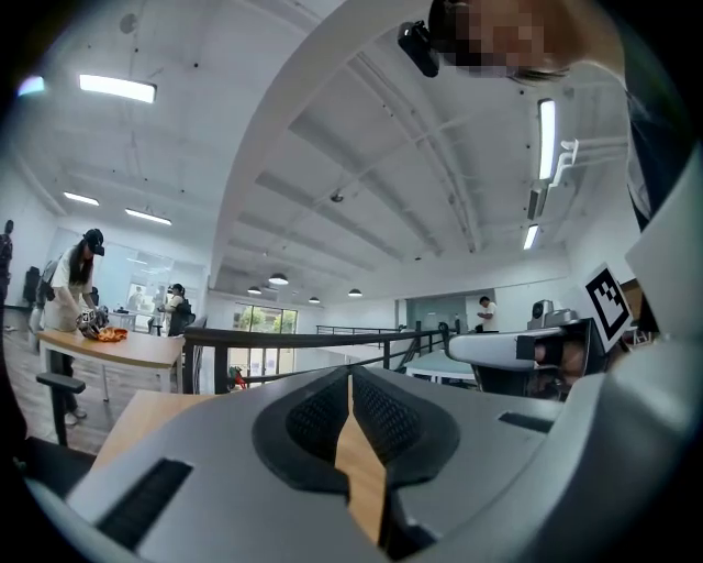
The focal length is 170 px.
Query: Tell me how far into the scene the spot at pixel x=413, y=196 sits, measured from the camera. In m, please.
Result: Approx. 3.15 meters
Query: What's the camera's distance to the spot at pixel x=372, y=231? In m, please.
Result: Approx. 4.75 meters
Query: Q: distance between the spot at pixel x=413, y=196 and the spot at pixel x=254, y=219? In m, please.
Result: Approx. 3.96 meters
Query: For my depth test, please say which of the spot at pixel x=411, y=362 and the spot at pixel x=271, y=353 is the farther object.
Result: The spot at pixel x=271, y=353
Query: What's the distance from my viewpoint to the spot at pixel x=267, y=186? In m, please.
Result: Approx. 2.82 meters
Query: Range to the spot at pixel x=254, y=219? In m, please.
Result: Approx. 3.89 meters
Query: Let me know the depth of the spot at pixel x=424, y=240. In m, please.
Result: Approx. 4.53 meters
